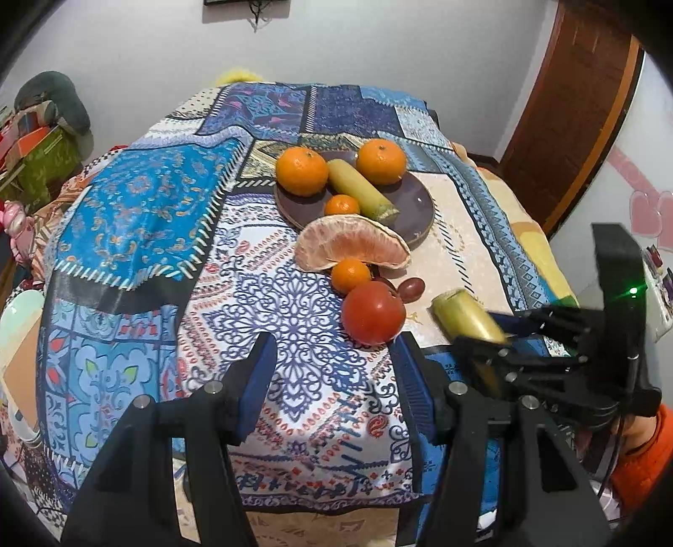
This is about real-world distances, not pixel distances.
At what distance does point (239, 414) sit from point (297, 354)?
0.120 m

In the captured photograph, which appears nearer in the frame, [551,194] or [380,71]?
[380,71]

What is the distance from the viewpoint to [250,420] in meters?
0.070

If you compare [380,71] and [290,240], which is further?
[380,71]

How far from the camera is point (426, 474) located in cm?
12.6

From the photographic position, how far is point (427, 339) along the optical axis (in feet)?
0.671

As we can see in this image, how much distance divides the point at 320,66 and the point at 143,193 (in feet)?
4.123

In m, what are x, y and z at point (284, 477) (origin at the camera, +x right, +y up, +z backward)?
(-0.030, -0.118, -0.111)

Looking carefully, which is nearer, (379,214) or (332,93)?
(379,214)

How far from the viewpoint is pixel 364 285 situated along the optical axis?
0.623 ft

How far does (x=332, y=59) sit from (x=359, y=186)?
123.9 centimetres

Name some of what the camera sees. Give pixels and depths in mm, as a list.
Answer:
- peeled pomelo segment (352, 248): 224 mm
- patterned bedcover (139, 219): 218 mm
- small mandarin (342, 205): 254 mm
- dark plate (414, 206): 309 mm
- tomato (374, 312): 174 mm

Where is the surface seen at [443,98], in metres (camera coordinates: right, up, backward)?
(0.705, 1.149, -1.328)

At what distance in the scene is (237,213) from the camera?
0.883 feet

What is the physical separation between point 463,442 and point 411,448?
0.375 ft

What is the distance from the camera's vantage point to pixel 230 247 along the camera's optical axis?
24.2 cm

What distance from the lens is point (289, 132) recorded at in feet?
1.376

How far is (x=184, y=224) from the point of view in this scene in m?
0.242
